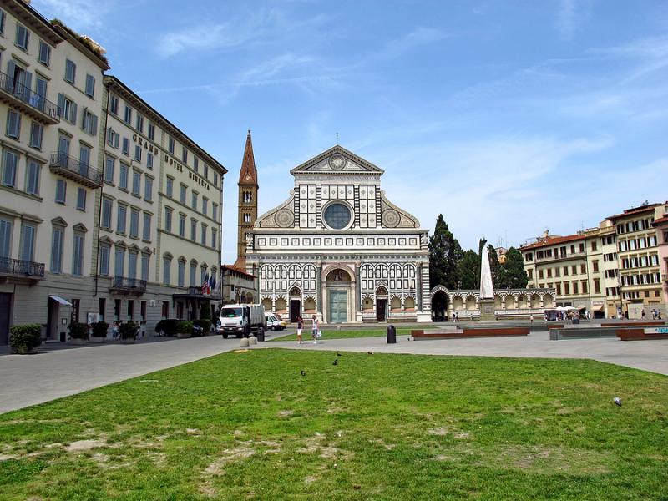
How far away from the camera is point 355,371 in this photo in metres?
15.6

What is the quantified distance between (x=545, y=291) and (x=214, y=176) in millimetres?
50320

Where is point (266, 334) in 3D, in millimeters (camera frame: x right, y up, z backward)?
(-6186, -7723, -48469)

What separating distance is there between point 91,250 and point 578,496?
1434 inches

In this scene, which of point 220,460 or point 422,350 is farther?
point 422,350

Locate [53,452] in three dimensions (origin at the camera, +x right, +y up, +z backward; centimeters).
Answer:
(-368, -266, -692)

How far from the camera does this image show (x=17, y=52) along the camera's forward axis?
96.7 ft

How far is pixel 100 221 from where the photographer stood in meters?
37.3

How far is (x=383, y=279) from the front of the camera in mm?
74625

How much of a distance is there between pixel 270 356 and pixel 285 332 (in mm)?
30957

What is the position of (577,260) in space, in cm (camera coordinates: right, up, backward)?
(3654, -144, -7906)

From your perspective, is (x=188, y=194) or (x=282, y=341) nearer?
(x=282, y=341)

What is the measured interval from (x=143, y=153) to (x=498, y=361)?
36068 mm

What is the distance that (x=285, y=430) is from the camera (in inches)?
324

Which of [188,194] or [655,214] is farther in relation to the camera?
[655,214]

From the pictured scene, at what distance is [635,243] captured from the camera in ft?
226

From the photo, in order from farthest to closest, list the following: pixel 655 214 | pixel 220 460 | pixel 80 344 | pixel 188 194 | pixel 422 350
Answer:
1. pixel 655 214
2. pixel 188 194
3. pixel 80 344
4. pixel 422 350
5. pixel 220 460

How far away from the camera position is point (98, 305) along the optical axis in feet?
123

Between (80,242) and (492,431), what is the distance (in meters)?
33.4

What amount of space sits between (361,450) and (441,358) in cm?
1242

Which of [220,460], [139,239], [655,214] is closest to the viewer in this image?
[220,460]

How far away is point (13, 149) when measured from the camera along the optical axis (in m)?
28.9

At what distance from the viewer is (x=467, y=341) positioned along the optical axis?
3038 centimetres
